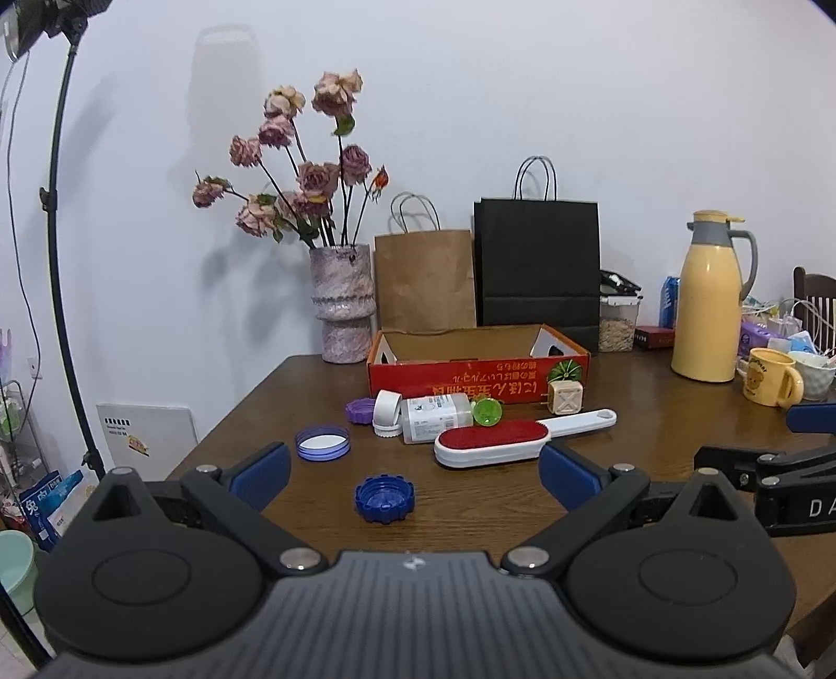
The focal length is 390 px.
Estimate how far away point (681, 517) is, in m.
0.063
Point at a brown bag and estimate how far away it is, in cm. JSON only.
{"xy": [425, 280], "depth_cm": 81.3}
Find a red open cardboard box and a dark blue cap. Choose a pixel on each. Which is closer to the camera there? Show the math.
Red open cardboard box: at (478, 374), depth ~ 55.4 cm
Dark blue cap: at (384, 499), depth ~ 33.2 cm
Depths: 33.2 < 55.4
Answer: dark blue cap
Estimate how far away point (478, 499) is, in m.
0.353
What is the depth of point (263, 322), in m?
0.913
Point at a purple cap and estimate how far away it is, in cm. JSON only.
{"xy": [361, 410], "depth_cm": 52.4}
